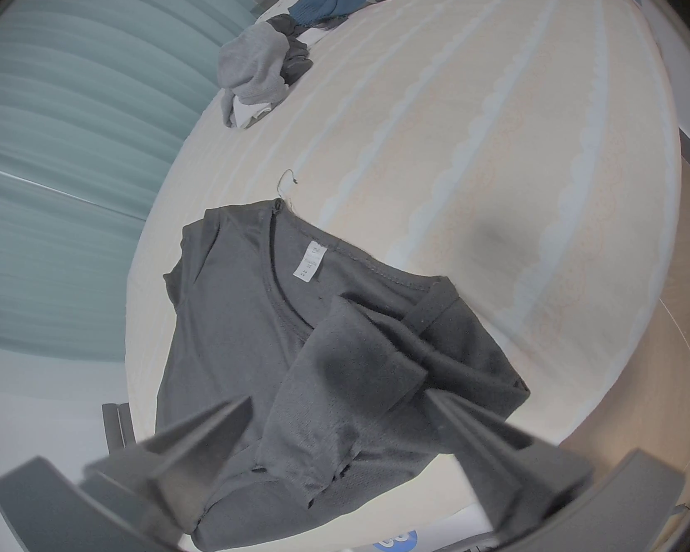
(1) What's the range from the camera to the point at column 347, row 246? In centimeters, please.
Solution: 16.1 cm
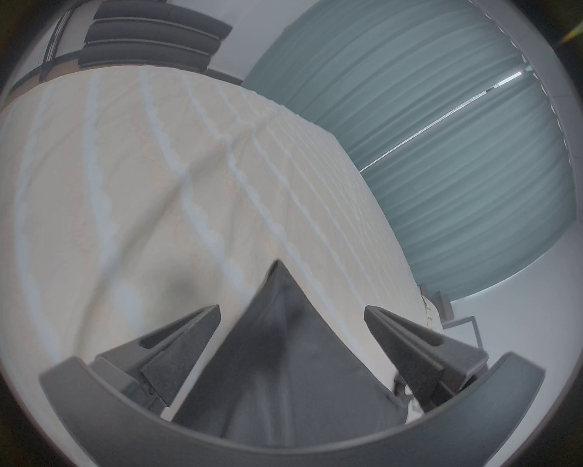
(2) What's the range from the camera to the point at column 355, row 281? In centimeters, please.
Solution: 25.9 cm
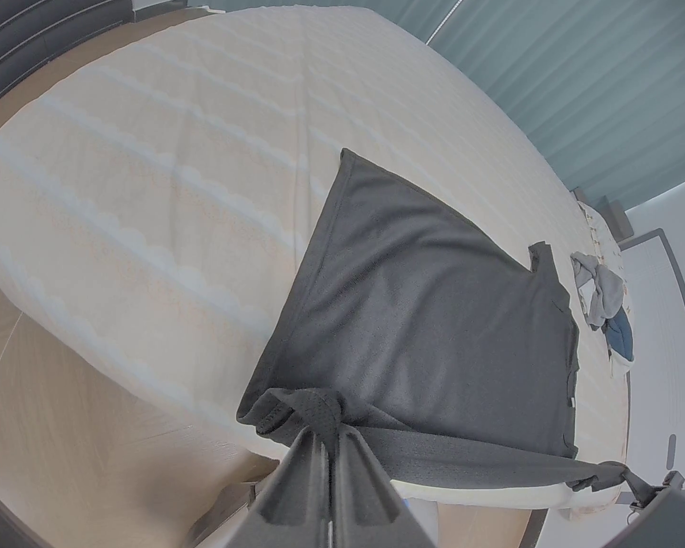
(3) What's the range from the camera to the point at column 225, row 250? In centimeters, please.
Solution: 17.9 cm
